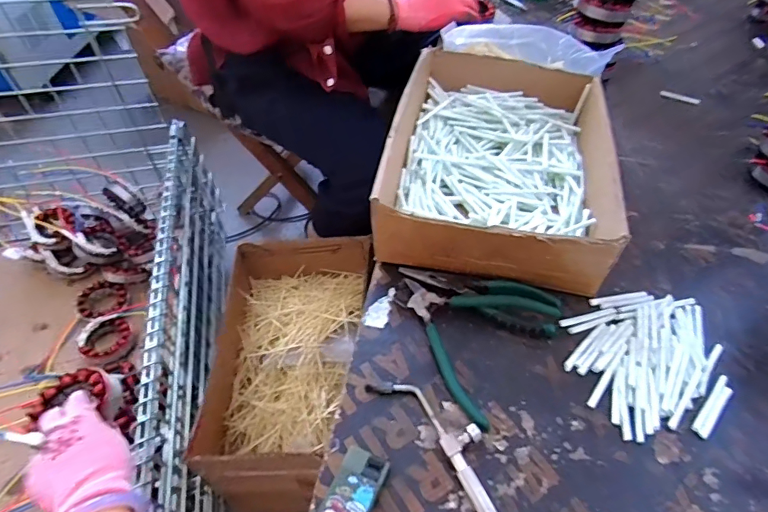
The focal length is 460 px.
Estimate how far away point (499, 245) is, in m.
0.518
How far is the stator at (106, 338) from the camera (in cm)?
85.6
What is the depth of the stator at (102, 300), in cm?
90.8
